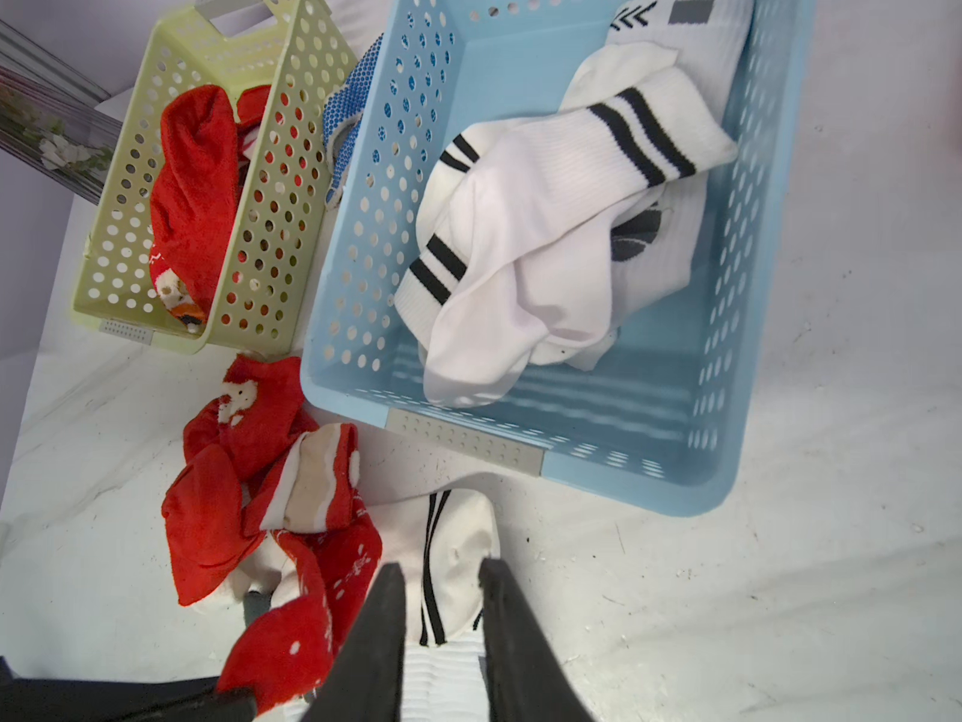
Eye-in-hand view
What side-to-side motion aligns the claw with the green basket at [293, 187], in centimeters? Left 12.1 cm
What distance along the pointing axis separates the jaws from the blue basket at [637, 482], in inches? 2.2 in
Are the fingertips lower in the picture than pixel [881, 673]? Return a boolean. False
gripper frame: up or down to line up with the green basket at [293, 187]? Up
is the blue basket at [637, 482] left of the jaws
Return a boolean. False
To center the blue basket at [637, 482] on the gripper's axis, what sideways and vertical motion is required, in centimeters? Right 7.4 cm, down 2.2 cm
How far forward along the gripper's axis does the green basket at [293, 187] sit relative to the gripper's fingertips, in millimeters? 287 mm
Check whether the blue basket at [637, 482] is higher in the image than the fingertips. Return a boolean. True
